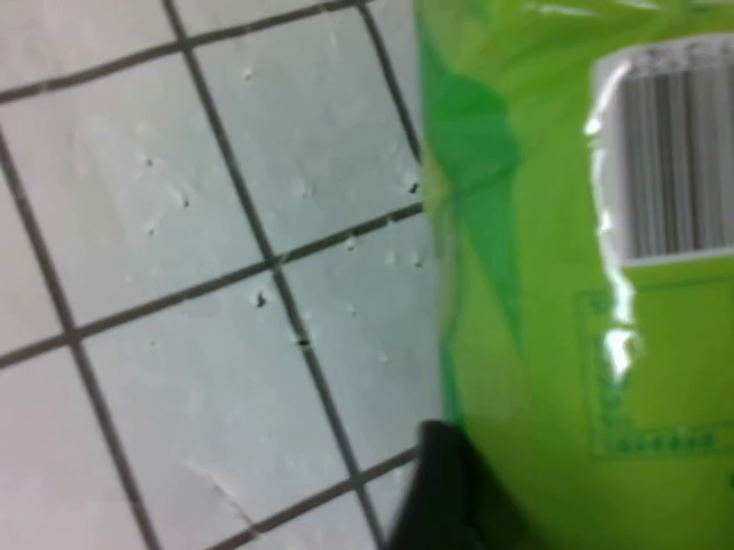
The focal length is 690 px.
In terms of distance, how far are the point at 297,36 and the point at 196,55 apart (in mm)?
22

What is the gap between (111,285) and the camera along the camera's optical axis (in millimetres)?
132

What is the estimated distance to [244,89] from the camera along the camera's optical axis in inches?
5.64

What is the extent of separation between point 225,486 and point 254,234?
1.95 inches

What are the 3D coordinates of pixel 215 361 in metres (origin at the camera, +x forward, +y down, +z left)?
(0.136, 0.014, 0.029)

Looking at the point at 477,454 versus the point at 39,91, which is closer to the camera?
the point at 477,454

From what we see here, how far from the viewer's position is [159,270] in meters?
0.135

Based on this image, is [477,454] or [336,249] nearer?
[477,454]

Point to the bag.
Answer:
[585,311]

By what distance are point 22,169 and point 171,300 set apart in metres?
0.036

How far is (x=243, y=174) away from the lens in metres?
0.141

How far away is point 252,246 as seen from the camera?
0.140 m

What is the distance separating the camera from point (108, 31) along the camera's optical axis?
0.451 ft

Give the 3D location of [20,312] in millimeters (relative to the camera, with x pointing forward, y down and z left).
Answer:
(128, 4, 63)

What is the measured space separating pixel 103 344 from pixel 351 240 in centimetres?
5.3

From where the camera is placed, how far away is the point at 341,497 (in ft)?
0.456

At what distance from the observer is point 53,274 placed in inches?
5.12
